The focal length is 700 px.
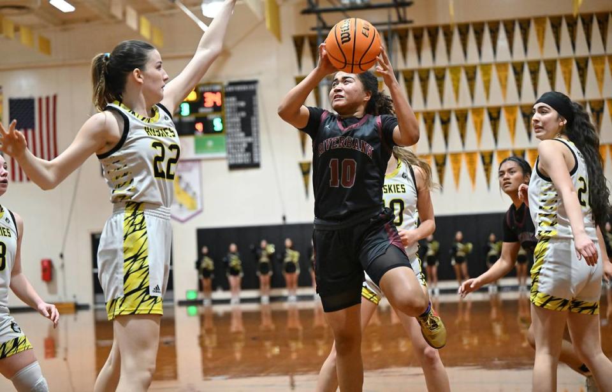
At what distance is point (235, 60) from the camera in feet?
57.0

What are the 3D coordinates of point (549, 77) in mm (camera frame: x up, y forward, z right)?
(2794, 16453, 5730)

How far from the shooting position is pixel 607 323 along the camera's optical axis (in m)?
8.28

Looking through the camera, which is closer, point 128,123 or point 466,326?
point 128,123

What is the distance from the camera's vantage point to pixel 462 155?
16.7 metres

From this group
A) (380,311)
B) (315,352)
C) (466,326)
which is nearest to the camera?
(315,352)

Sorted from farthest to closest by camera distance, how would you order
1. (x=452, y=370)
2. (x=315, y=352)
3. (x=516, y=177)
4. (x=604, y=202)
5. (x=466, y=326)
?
1. (x=466, y=326)
2. (x=315, y=352)
3. (x=452, y=370)
4. (x=516, y=177)
5. (x=604, y=202)

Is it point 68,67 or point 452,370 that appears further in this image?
point 68,67

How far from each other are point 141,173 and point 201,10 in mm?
14382

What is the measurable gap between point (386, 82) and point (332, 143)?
1.33 feet

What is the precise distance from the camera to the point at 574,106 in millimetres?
3791

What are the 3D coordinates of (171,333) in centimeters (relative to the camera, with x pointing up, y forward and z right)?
(-197, 1002, -192)

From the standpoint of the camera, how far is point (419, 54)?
16828 millimetres

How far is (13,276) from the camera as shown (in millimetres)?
3932

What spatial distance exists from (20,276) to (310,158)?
13.1m

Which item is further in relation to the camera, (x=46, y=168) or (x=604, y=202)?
(x=604, y=202)

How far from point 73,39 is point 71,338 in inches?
398

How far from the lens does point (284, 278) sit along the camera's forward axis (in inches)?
659

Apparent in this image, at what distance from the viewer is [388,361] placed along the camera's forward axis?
6.36 metres

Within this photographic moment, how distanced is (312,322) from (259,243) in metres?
6.60

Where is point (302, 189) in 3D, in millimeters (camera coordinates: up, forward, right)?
(157, 17172, -86)

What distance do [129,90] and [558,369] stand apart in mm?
4149

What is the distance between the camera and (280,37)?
17234 mm
